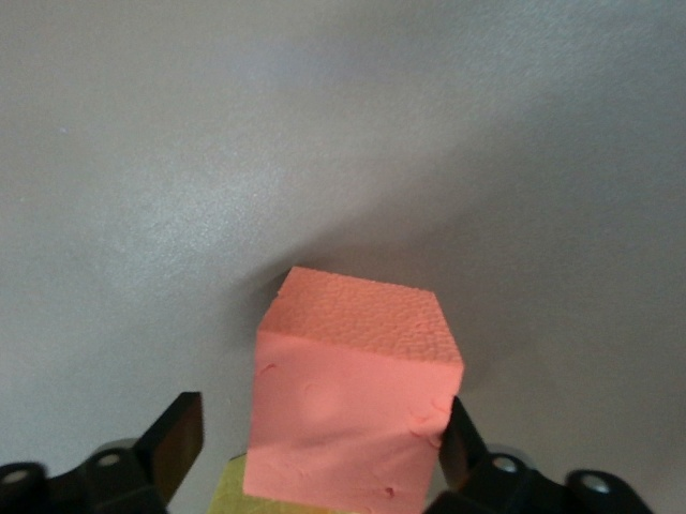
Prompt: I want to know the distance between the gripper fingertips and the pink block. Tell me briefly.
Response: The pink block is located 59 millimeters from the end effector's fingertips.

